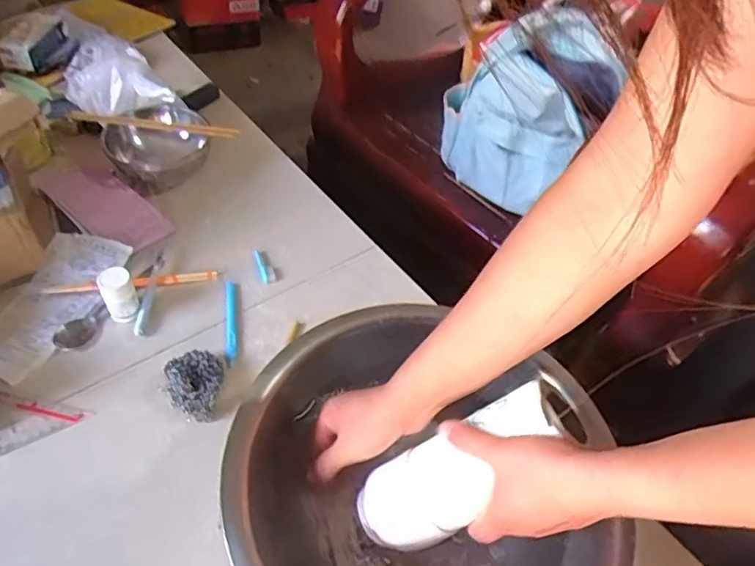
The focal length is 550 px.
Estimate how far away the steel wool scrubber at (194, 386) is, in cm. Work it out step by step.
Endpoints: (196, 349), (196, 421)
Actual size ~ 7.5 cm
Apparent size = 421 - 349 = 72 px
Distance from the camera = focal length * actual size / apparent size = 550 * 7.5 / 72 = 57.3 cm
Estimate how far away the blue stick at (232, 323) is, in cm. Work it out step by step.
Endpoints: (232, 281), (231, 365)
Actual size ~ 9.9 cm
Apparent size = sqrt((232 - 231)**2 + (365 - 281)**2) = 84 px
Distance from the camera = focal length * actual size / apparent size = 550 * 9.9 / 84 = 64.8 cm
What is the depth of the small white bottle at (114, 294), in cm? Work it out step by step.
Endpoints: (108, 268), (129, 322)
Actual size ~ 6.5 cm
Apparent size = sqrt((129 - 108)**2 + (322 - 268)**2) = 58 px
Distance from the camera = focal length * actual size / apparent size = 550 * 6.5 / 58 = 61.6 cm
